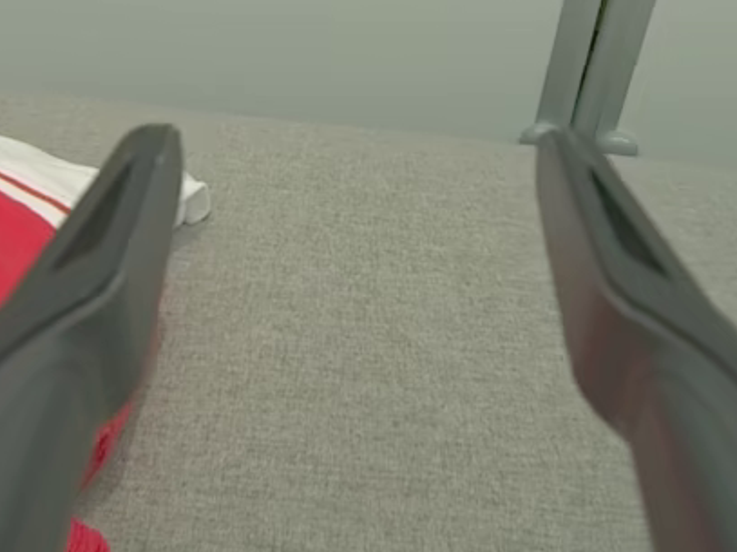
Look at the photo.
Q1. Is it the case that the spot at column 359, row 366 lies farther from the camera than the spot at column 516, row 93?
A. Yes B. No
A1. B.

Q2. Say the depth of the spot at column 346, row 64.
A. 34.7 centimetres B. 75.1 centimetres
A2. B.

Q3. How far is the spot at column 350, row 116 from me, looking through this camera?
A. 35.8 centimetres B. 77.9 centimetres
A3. B.

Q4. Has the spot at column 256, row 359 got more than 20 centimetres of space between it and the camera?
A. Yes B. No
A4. A.

